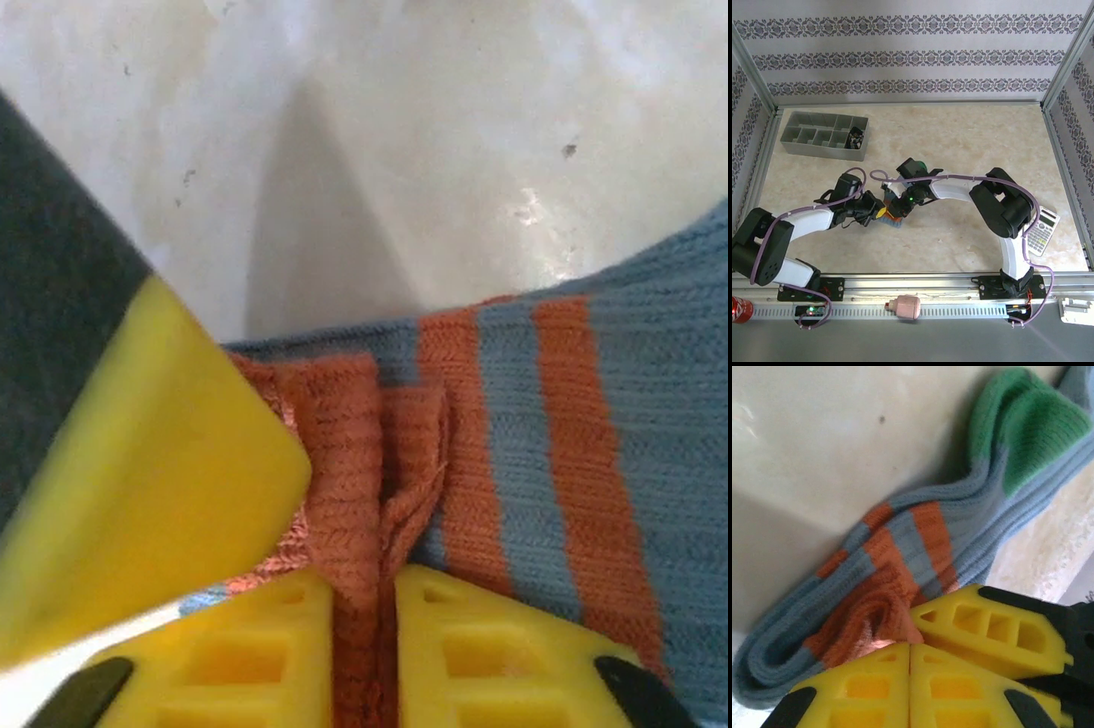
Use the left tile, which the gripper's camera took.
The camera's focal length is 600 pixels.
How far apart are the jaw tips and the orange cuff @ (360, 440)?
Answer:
Measured from the fingertips, the orange cuff @ (360, 440) is 1.0 inches away.
